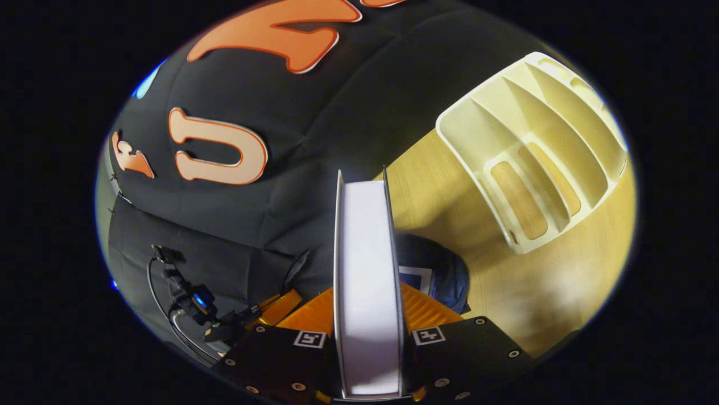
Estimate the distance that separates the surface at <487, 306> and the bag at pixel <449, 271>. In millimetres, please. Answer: roughly 142 millimetres
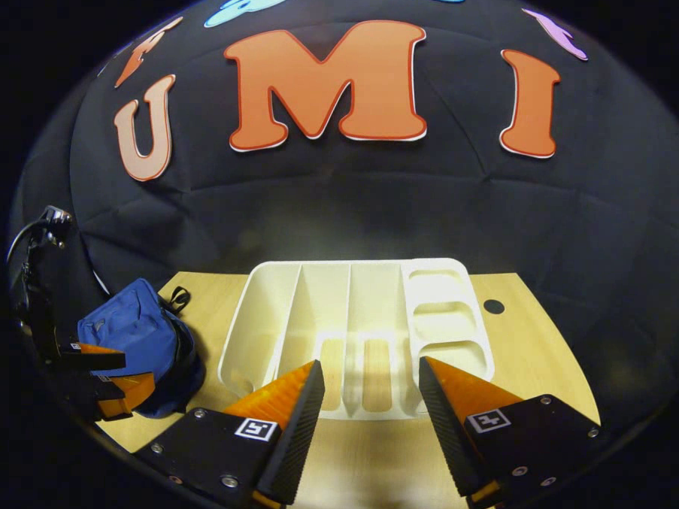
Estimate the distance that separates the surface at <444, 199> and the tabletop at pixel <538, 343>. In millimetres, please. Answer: roughly 411 millimetres
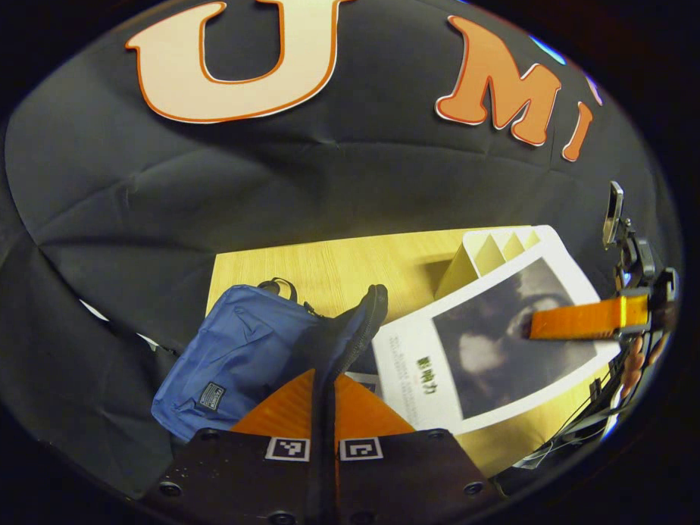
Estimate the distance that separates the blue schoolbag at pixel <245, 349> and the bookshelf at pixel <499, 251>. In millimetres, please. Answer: roughly 515 millimetres
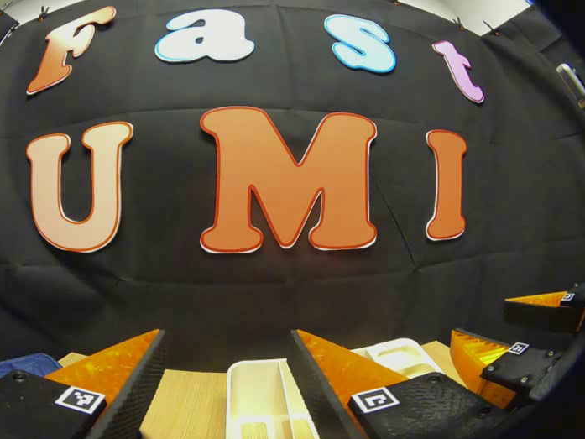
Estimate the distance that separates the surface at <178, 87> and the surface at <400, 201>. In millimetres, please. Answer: roughly 561 millimetres
